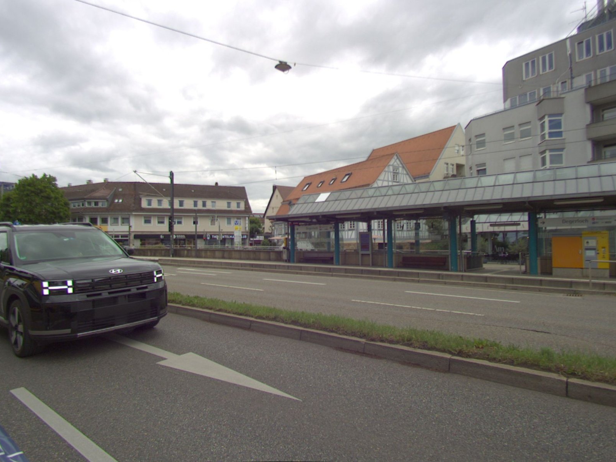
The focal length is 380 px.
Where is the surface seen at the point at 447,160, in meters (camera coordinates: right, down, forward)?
(18.51, -9.10, 52.21)

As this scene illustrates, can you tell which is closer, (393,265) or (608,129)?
(393,265)

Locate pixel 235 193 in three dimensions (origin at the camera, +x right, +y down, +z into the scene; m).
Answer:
(-14.09, -6.99, 73.35)

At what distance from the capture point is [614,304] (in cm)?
1033

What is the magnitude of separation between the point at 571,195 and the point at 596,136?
19.7 meters

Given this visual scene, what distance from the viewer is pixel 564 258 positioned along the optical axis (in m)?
17.8

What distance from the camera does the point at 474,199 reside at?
2038 centimetres

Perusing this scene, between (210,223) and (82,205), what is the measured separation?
947 inches

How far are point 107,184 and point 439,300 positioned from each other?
68.9 meters

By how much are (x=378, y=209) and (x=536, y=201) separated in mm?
7110

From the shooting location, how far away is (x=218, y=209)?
223ft

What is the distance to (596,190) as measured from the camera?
17674 mm

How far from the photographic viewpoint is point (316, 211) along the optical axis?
2589 cm

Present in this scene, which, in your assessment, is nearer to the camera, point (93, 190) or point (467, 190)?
point (467, 190)

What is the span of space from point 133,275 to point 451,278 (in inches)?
617

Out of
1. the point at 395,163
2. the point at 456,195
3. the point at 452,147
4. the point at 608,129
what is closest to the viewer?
the point at 456,195

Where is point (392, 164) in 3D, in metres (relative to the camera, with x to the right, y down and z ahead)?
(9.63, -7.38, 44.76)

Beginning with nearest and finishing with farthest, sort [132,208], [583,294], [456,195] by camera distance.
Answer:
[583,294]
[456,195]
[132,208]

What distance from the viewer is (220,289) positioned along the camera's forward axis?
11780mm

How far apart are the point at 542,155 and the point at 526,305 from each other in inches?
1169

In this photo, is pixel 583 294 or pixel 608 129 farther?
pixel 608 129

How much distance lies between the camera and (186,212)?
214 ft

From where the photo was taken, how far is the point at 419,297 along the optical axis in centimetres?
1052
